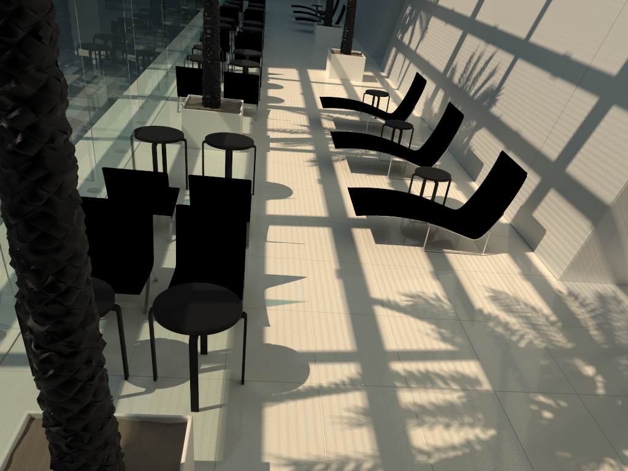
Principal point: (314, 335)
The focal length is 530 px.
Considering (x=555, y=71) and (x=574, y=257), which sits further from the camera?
(x=555, y=71)

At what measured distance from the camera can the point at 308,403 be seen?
4.51m

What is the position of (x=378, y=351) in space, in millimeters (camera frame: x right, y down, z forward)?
(630, 163, 5206)

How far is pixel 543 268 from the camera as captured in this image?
7.08 meters

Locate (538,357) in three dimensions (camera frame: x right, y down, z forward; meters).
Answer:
(2.28, 0.23, 5.43)

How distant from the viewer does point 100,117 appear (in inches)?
255

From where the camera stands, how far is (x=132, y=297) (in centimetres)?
548

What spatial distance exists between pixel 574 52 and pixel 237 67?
10353mm

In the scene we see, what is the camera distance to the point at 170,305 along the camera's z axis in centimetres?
409

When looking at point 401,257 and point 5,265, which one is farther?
point 401,257

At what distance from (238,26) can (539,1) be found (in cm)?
1658

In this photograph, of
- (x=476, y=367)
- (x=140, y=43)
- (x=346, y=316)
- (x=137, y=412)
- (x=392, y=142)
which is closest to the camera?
(x=137, y=412)

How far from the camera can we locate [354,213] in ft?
25.7

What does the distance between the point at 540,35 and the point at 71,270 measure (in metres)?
9.31

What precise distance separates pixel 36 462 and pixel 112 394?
135 cm

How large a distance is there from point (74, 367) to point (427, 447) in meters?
2.95

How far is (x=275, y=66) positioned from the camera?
1610 centimetres

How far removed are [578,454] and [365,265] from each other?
10.7 feet

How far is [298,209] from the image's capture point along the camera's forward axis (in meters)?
7.74

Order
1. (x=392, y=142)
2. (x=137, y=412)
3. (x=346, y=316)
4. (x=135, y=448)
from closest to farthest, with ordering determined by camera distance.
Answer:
(x=135, y=448)
(x=137, y=412)
(x=346, y=316)
(x=392, y=142)

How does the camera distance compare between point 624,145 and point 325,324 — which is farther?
point 624,145

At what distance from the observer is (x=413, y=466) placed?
408 cm

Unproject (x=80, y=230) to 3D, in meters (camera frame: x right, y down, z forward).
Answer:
(-0.81, -0.36, 1.85)
